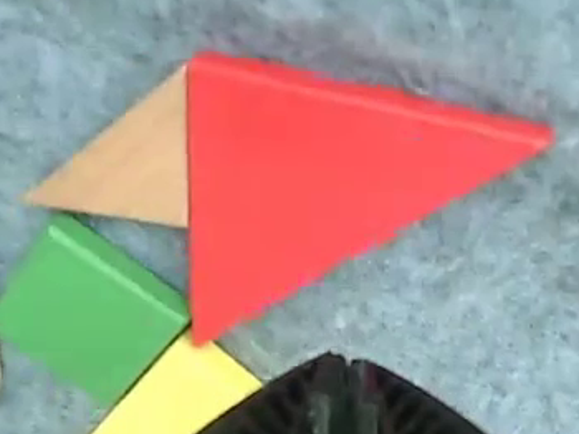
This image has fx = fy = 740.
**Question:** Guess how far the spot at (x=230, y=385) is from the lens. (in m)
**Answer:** It's about 0.185 meters away.

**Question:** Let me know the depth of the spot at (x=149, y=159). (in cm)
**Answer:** Its depth is about 16.0 centimeters.

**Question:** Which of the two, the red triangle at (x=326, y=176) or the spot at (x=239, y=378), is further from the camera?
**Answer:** The spot at (x=239, y=378).

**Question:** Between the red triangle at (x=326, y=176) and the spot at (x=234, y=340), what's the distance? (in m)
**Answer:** Looks like 0.055 meters.

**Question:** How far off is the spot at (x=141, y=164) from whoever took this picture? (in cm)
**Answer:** Somewhere near 16.1 centimeters.

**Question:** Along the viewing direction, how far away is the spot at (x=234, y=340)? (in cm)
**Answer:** Somewhere near 18.4 centimeters.

